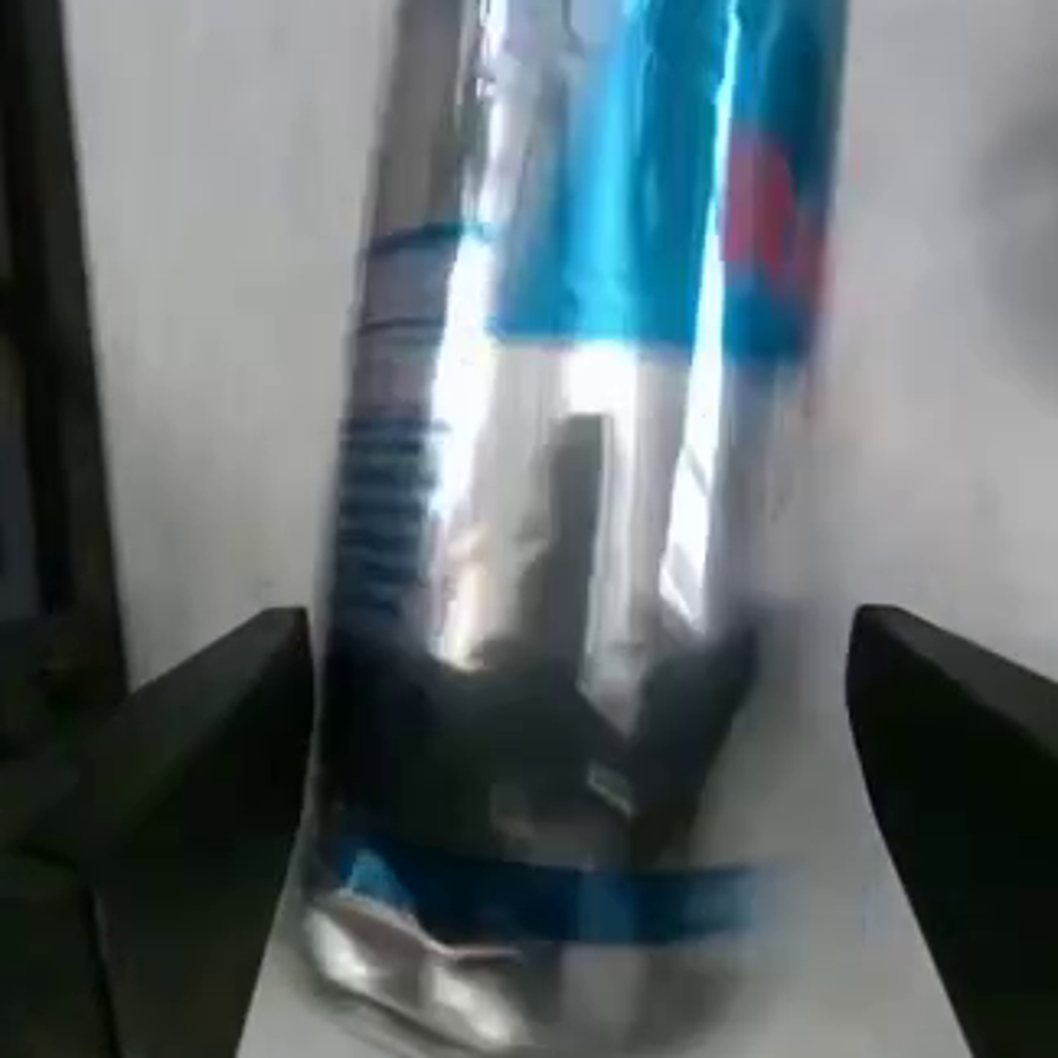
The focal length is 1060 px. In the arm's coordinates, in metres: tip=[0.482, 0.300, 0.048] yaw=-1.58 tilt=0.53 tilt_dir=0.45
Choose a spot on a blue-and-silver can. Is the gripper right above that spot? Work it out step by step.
Blue-and-silver can: pixel (579, 386)
Spot straight below the gripper: (596, 661)
Gap right in the picture ≈ 0.003 m
Gap up in the picture ≈ 0.024 m
Picture right, in the arm's axes = (cos(yaw), sin(yaw)) = (cos(-1.58), sin(-1.58)) = (-0.009, -1.000)
Picture up, in the arm's axes = (-sin(yaw), cos(yaw)) = (1.000, -0.009)
Move = gap right * picture right + gap up * picture up = 0.003 * (-0.009, -1.000) + 0.024 * (1.000, -0.009) = (0.024, -0.003) m
Target = tip + move = (0.482, 0.300) + (0.024, -0.003) = (0.506, 0.297) m
Length of the move = sqrt(0.024^2 + (-0.003)^2) = 0.024 m
Lined up (within 0.02 m)? 0.024 >= 0.02, so no
